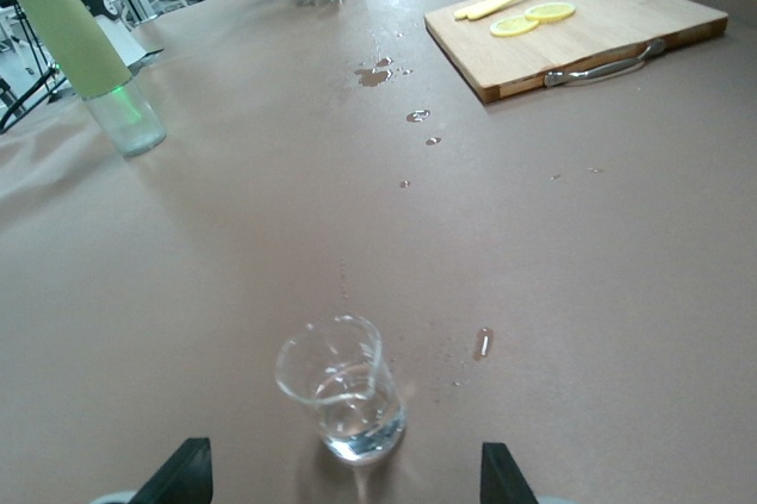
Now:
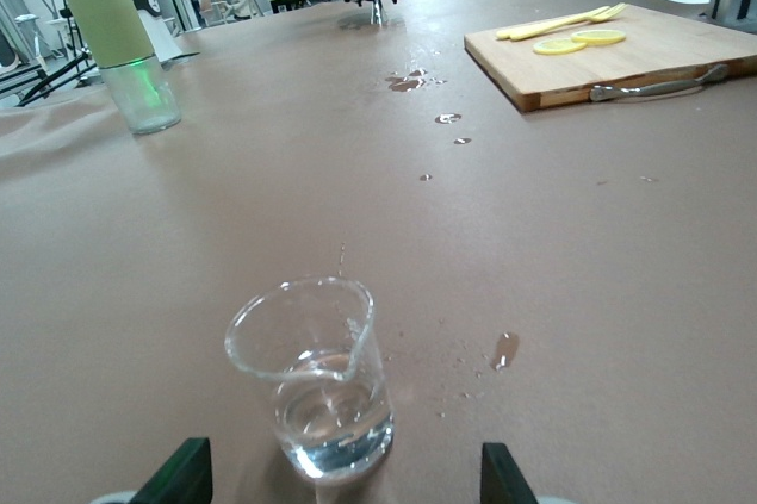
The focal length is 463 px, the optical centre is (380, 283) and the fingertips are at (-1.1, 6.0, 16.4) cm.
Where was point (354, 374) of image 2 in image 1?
[374, 393]
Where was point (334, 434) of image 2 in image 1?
[362, 429]
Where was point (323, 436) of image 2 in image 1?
[355, 433]
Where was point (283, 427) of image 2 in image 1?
[323, 428]
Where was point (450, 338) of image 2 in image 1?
[439, 338]
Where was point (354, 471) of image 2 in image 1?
[380, 452]
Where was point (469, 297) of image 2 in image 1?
[451, 299]
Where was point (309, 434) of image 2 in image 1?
[344, 432]
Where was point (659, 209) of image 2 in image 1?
[604, 200]
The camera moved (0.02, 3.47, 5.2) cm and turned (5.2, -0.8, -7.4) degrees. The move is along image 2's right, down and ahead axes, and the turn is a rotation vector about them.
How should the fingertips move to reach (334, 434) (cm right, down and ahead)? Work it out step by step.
Same point in image 1: (362, 429)
Lens distortion: small
Corrected for the turn = (362, 429) rotated by (-5.2, 0.8, 7.4) degrees = (346, 473)
Disparity in y = 473 - 434 = 39 px
Pixels from centre = 473 - 283 = 190 px
Depth = (focal length · move down - pixels from centre · move ahead) / disparity = (463 · 3.47 - 190 · 5.2) / 39 = (1606.61 - 988) / 39 = 618.61 / 39 = 15.9 cm
Right of the camera = (x - centre x) · depth / focal length = (334 - 380) · 15.9 / 463 = -1.6 cm
Down from the camera = (y - centre y) · depth / focal length = (434 - 283) · 15.9 / 463 = 5.2 cm
Offset = (right, down, depth) - fingertips = (-1.6, 5.2, 15.9) - (-1.1, 6.0, 16.4) = (-0.5, -0.8, -0.5) cm
Between the fingers? yes
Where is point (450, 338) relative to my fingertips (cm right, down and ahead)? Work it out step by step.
Same point in image 1: (439, 338)
Lens distortion: small
Corrected for the turn = (439, 338) rotated by (-5.2, 0.8, 7.4) degrees = (436, 389)
Disparity in y = 389 - 338 = 51 px
Pixels from centre = 389 - 283 = 106 px
Depth = (focal length · move down - pixels from centre · move ahead) / disparity = (463 · 3.47 - 106 · 5.2) / 51 = (1606.61 - 551.2) / 51 = 1055.41 / 51 = 20.7 cm
Right of the camera = (x - centre x) · depth / focal length = (450 - 380) · 20.7 / 463 = 3.1 cm
Down from the camera = (y - centre y) · depth / focal length = (338 - 283) · 20.7 / 463 = 2.5 cm
Offset = (right, down, depth) - fingertips = (3.1, 2.5, 20.7) - (-1.1, 6.0, 16.4) = (4.2, -3.5, 4.3) cm
Between the fingers? no
